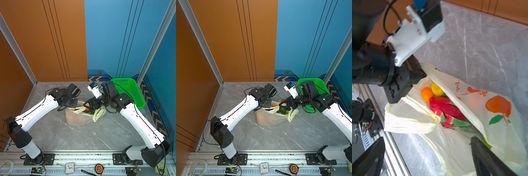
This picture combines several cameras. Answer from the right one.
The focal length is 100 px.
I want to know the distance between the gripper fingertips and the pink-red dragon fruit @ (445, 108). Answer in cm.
21.6

